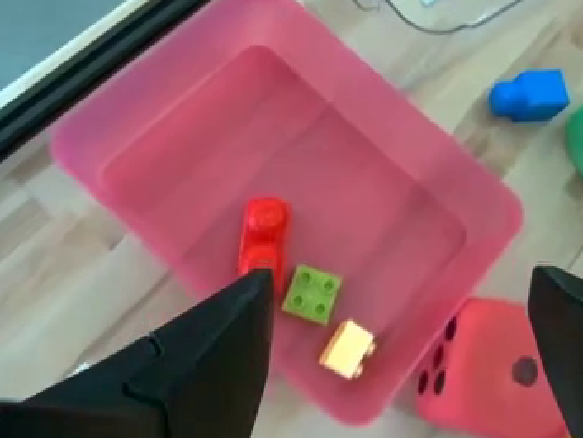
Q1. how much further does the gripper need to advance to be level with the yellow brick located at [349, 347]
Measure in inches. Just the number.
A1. 7.6

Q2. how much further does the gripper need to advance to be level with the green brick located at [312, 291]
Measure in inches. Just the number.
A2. 8.7

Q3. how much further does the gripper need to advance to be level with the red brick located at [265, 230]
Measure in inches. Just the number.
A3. 8.8

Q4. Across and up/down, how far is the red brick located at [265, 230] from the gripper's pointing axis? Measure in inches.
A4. left by 2.8, then down by 3.4

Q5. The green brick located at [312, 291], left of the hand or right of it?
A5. left

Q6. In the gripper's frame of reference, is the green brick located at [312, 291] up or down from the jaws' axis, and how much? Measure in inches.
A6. down by 5.1

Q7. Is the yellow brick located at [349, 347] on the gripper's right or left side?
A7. left

